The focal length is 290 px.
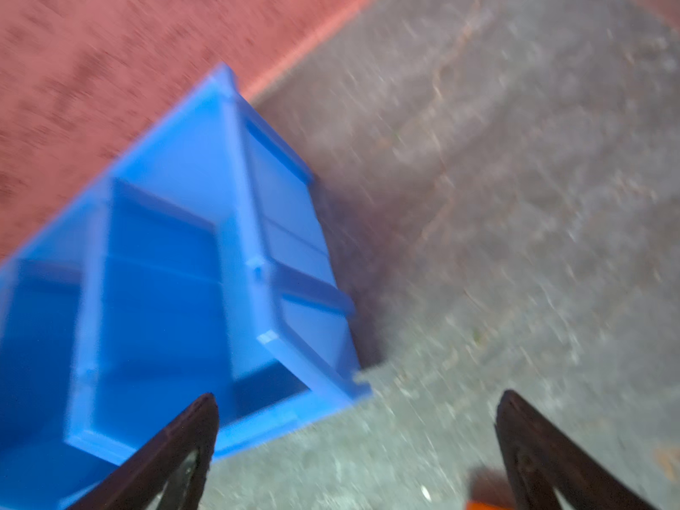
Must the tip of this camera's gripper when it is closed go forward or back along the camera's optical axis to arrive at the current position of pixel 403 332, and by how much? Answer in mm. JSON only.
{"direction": "forward", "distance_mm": 121}

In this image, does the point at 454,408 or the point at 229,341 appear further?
the point at 229,341

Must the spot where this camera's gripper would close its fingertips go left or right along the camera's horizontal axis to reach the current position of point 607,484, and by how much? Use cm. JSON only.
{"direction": "right", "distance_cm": 5.1}

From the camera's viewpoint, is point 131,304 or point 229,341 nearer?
point 131,304

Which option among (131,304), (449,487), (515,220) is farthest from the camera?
(131,304)

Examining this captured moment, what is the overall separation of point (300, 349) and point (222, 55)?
38.7 cm

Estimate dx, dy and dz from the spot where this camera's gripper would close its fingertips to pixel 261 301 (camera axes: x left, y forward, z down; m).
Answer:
(0.041, 0.045, -0.027)

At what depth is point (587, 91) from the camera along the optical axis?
19.8 cm

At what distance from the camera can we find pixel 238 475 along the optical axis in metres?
0.25

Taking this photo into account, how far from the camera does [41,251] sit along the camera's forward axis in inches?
12.45

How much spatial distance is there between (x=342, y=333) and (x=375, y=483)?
0.316 ft

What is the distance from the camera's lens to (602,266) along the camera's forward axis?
0.17 m

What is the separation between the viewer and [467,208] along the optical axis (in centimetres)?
21.7

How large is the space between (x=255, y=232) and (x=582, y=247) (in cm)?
20.2

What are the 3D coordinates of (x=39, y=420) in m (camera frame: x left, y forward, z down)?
(0.278, 0.283, 0.143)

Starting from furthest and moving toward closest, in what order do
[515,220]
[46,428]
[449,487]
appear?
[46,428], [515,220], [449,487]

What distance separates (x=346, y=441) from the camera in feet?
0.71

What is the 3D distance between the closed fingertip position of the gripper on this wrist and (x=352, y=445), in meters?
0.14

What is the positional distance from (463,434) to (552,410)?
0.177 feet

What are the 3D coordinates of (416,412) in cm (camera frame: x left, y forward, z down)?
(-5.4, 19.9, 10.2)

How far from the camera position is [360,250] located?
25.2 centimetres

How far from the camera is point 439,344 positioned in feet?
0.66

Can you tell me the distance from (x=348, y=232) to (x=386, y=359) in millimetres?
108

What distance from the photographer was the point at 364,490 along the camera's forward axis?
7.96 inches

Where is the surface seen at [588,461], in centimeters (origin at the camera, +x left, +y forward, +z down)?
(-5.6, 6.3, 4.3)

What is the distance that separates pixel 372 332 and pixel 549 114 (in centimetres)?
20.6

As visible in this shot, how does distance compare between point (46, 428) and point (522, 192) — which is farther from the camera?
point (46, 428)
